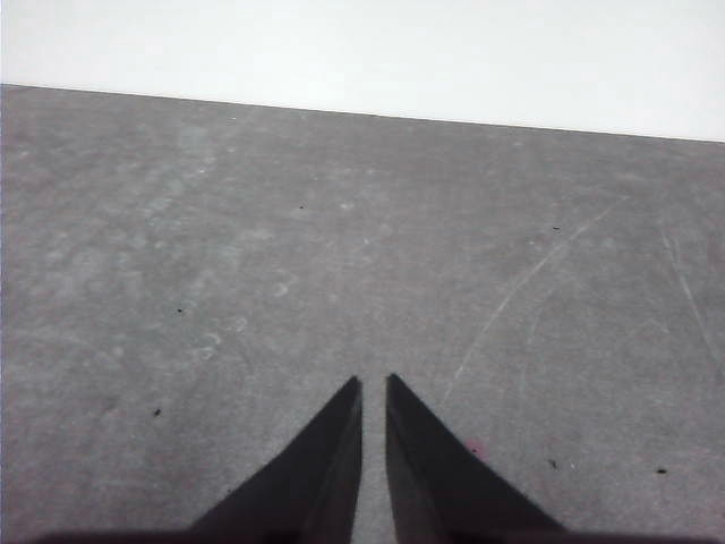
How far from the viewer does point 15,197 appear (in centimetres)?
43.6

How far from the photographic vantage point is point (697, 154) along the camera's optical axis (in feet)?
2.150

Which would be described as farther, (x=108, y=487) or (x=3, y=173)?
(x=3, y=173)

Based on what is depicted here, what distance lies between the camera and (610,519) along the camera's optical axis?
0.751ft

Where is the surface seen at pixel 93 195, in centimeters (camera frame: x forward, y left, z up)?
(45.0, 24.4, 6.6)

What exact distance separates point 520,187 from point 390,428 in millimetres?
466

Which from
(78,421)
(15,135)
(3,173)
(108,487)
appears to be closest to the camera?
(108,487)

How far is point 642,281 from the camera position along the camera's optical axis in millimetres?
396

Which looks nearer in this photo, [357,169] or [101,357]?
[101,357]

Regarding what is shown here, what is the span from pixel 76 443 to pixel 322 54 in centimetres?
55.4

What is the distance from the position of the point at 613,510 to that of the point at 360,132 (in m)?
0.509

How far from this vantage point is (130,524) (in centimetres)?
21.1

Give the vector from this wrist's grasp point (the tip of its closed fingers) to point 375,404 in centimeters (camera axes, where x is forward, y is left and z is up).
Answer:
(15.1, -0.1, -4.2)

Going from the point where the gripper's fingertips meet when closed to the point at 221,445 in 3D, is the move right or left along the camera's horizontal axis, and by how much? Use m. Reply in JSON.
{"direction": "left", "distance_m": 0.073}

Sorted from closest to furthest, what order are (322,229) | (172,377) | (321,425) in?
(321,425) < (172,377) < (322,229)

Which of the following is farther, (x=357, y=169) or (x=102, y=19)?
(x=102, y=19)

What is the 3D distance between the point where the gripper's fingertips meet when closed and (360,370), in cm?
17.4

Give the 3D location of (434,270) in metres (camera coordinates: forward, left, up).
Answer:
(0.390, -0.048, 0.000)

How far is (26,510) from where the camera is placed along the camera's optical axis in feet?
0.693

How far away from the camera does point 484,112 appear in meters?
0.687

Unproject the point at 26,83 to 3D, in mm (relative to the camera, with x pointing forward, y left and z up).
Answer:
(698, 472, 256)

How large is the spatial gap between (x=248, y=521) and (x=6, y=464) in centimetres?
22.4

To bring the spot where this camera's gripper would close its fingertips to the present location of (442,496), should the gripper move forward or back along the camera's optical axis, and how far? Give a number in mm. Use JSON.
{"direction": "back", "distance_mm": 50}

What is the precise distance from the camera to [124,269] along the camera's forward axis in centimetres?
36.2

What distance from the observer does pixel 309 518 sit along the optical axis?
2.71 inches

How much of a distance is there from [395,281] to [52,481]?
0.232 metres

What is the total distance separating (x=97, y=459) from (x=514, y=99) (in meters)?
0.624
